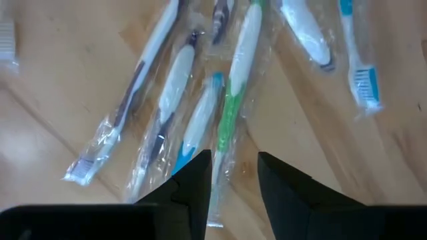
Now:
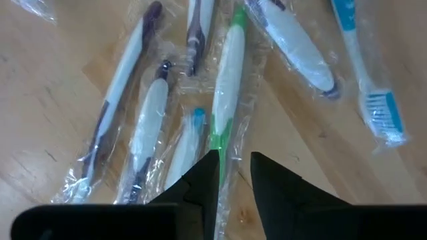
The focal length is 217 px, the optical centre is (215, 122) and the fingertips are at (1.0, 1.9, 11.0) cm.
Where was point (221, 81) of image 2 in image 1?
[239, 51]
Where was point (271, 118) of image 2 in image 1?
[277, 84]
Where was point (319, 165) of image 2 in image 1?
[312, 127]
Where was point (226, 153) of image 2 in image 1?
[238, 112]
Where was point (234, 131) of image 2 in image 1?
[246, 94]
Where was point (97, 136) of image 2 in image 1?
[131, 91]
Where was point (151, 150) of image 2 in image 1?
[175, 106]
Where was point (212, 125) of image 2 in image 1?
[228, 88]
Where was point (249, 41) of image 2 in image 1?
[265, 18]
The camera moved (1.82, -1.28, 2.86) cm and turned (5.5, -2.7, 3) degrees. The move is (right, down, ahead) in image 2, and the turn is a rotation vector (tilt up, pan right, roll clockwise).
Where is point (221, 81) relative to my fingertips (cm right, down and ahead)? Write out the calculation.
Same point in image 1: (239, 51)
Lens distortion: small
Without the rotation = (239, 51) rotated by (-5.5, 2.7, -3) degrees = (245, 72)
Disparity in x = 245 - 221 = 24 px
Pixels from centre = 245 - 215 = 30 px
Depth = (focal length × move right - pixels from centre × move ahead) / disparity = (217 × 1.82 - 30 × 2.86) / 24 = (394.94 - 85.8) / 24 = 309.14 / 24 = 12.9 cm
Right of the camera = (x - centre x) × depth / focal length = (221 - 215) × 12.9 / 217 = 0.4 cm
Down from the camera = (y - centre y) × depth / focal length = (81 - 122) × 12.9 / 217 = -2.4 cm
Offset = (right, down, depth) - fingertips = (0.4, -2.4, 12.9) - (1.0, 1.9, 11.0) = (-0.6, -4.3, 1.9) cm
Would the fingertips close on that exact spot? no
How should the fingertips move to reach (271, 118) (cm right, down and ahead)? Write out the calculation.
Same point in image 1: (277, 84)
Lens distortion: small
Without the rotation = (277, 84) rotated by (-5.5, 2.7, -3) degrees = (286, 101)
Disparity in y = 101 - 118 = -17 px
Pixels from centre = 101 - 122 = -21 px
Depth = (focal length × move down - pixels from centre × move ahead) / disparity = (217 × (-1.28) - (-21) × 2.86) / (-17) = (-277.76 - (-60.06)) / (-17) = -217.7 / (-17) = 12.8 cm
Right of the camera = (x - centre x) × depth / focal length = (271 - 215) × 12.8 / 217 = 3.3 cm
Down from the camera = (y - centre y) × depth / focal length = (118 - 122) × 12.8 / 217 = -0.2 cm
Offset = (right, down, depth) - fingertips = (3.3, -0.2, 12.8) - (1.0, 1.9, 11.0) = (2.3, -2.1, 1.8) cm
Would the fingertips close on that exact spot? no
